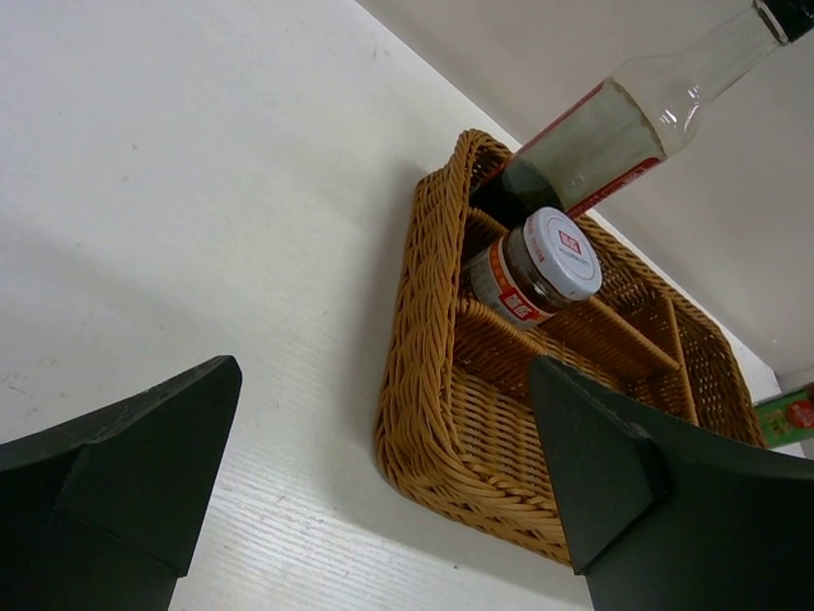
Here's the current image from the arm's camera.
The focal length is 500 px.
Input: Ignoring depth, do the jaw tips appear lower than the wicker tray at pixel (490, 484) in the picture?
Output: no
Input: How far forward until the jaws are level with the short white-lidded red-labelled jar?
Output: 121 mm
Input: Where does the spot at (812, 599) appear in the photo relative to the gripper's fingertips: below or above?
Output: below
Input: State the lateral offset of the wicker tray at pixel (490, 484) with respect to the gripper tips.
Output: right by 49 mm
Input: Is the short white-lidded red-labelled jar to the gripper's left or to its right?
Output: right
